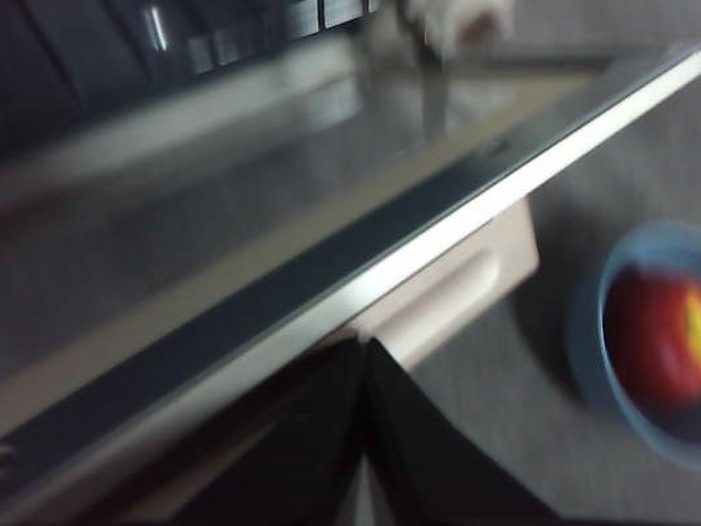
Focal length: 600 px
hand lateral shift for the apple (inches; count right as positive) = 6.0
measured fingertip distance to the beige handle (inches) = 1.4
gripper advance needed to reach the bowl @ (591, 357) (inches) = 6.4
